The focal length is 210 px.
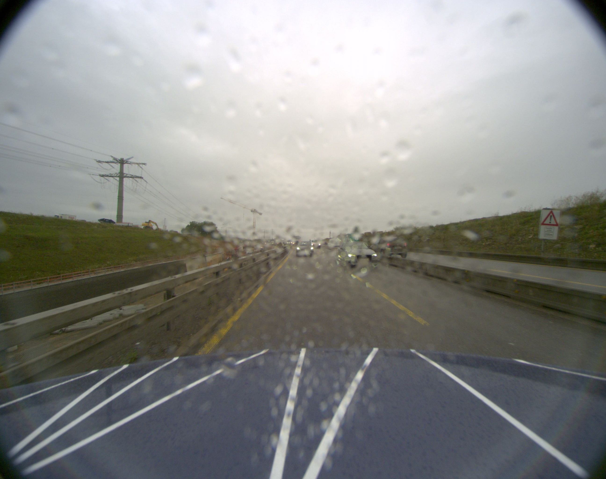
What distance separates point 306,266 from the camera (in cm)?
1324

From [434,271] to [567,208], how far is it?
2439 cm

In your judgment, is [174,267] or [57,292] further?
[174,267]

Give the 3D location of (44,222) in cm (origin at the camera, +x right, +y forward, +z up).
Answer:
(-6069, 4976, 452)

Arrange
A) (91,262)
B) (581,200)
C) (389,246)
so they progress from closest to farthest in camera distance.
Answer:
(389,246) < (581,200) < (91,262)

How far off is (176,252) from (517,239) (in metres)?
86.3

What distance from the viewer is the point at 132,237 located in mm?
65118

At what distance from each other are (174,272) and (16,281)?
33581mm

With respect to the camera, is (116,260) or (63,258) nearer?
(63,258)

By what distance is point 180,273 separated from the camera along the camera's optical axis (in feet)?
223

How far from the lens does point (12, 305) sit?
29.0 metres

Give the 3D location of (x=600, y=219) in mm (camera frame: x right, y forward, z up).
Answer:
(23281, 16743, 1752)

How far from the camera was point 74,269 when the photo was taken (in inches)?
1592

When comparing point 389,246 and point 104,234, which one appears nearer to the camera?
point 389,246

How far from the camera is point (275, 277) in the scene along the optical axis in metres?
9.74

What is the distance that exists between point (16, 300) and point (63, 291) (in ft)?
18.3

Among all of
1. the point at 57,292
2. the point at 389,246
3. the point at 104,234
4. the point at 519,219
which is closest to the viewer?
the point at 389,246

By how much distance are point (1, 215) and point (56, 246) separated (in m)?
14.3

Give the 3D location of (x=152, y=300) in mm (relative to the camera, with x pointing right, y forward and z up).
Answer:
(-2185, 3061, -841)

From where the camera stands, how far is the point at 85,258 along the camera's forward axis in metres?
45.0

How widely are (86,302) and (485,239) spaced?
62.4m

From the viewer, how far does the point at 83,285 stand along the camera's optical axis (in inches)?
1506

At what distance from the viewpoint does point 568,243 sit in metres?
16.3
